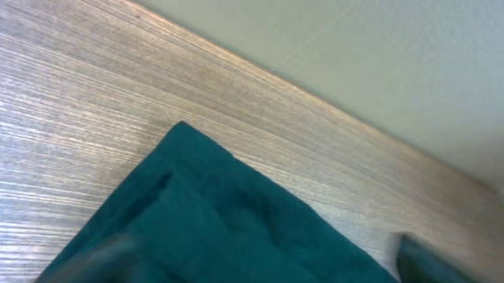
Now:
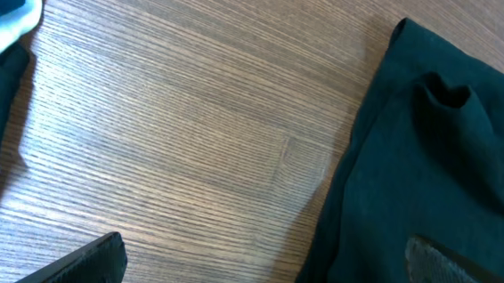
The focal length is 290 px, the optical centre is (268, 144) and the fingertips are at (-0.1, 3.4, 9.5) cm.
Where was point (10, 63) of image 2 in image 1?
out of view
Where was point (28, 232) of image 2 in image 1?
out of view
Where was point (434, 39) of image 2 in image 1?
[202, 139]
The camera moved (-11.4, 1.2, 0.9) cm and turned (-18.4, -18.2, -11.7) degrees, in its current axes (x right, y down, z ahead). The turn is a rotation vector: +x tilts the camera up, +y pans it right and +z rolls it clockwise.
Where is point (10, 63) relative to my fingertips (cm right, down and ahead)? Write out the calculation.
Match in image 1: out of view, so can't triangulate
Estimated depth ≈ 14.6 cm
Right of the camera ≈ -13.2 cm
Down from the camera ≈ -4.2 cm
Offset = (right, down, depth) - fingertips = (-13.2, -4.2, 14.6) - (-0.1, 3.4, 9.5) = (-13.1, -7.6, 5.1) cm
If I closed now, would that point be between the fingertips? no
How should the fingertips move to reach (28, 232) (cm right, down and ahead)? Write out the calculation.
Match in image 1: out of view, so can't triangulate
Estimated depth ≈ 15.4 cm
Right of the camera ≈ -12.9 cm
Down from the camera ≈ 4.7 cm
Offset = (right, down, depth) - fingertips = (-12.9, 4.7, 15.4) - (-0.1, 3.4, 9.5) = (-12.8, 1.3, 5.9) cm
If I closed now, would that point be between the fingertips? no
